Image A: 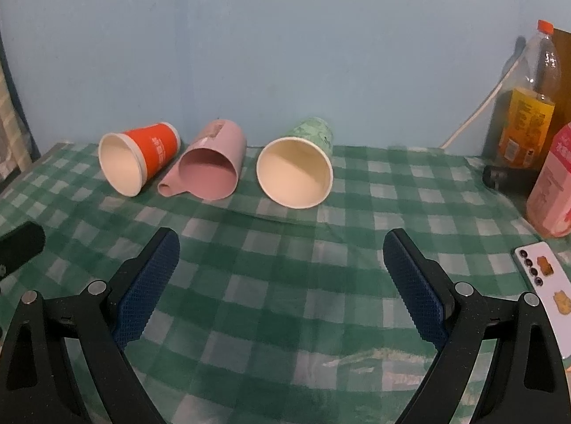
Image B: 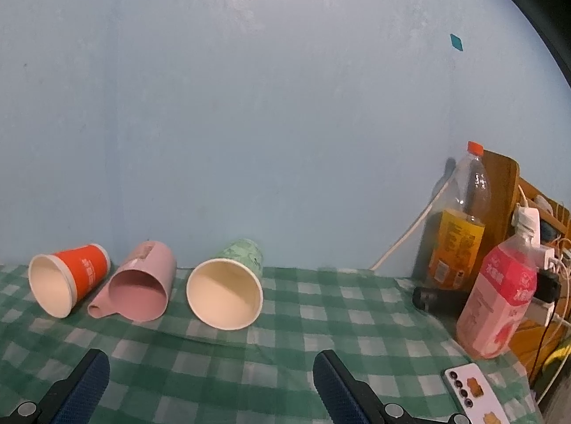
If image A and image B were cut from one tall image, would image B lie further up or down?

Up.

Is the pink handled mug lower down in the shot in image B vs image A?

Yes.

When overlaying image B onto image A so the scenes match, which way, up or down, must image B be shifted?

Up.

